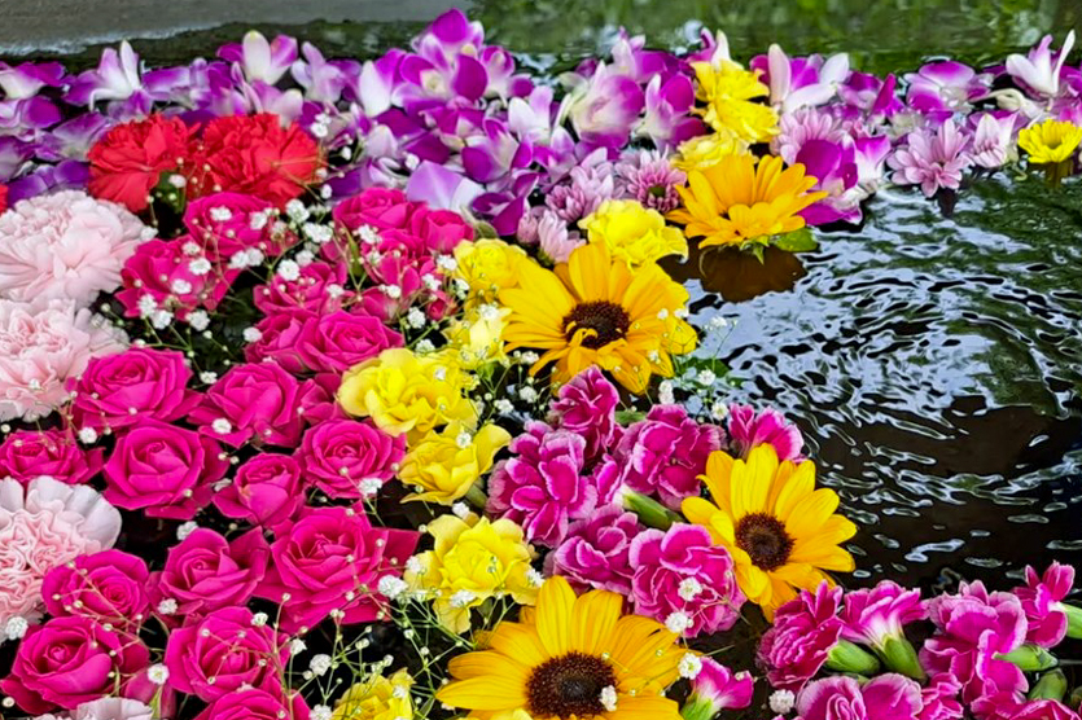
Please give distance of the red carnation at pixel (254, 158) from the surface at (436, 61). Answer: approx 11cm
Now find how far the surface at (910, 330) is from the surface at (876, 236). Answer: Approximately 7cm.
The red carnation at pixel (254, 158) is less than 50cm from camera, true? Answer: No
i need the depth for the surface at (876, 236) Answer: Close to 84cm.
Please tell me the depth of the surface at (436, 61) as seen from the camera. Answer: About 88cm.
